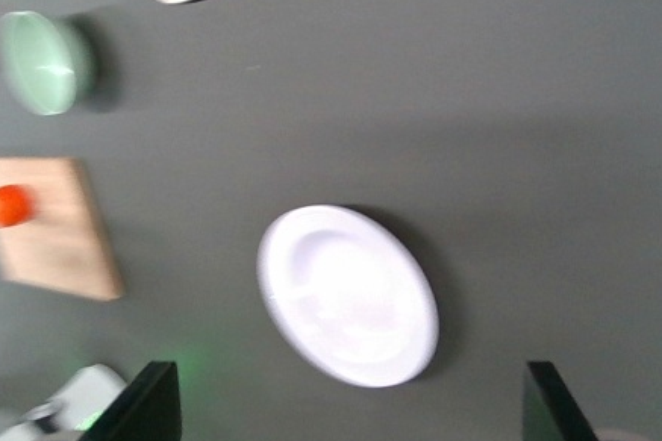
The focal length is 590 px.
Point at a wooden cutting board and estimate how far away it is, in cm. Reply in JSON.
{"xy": [59, 252], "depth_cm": 98.8}
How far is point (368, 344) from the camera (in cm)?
65.9
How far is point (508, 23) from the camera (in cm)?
47.5
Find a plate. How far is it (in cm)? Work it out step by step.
Location: (349, 297)
Opposite edges: (274, 222), (422, 370)
Apparent size = √((422 - 274)² + (370 - 222)²) = 209 px
True size ≈ 22.4 cm
Depth = focal length · true size / apparent size = 590 · 22.4 / 209 = 63.2 cm
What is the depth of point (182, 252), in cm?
82.1
